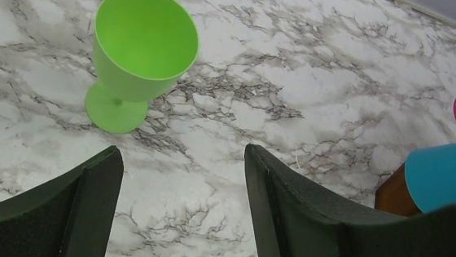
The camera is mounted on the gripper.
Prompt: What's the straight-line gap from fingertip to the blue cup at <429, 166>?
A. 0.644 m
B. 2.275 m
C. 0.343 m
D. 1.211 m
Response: C.

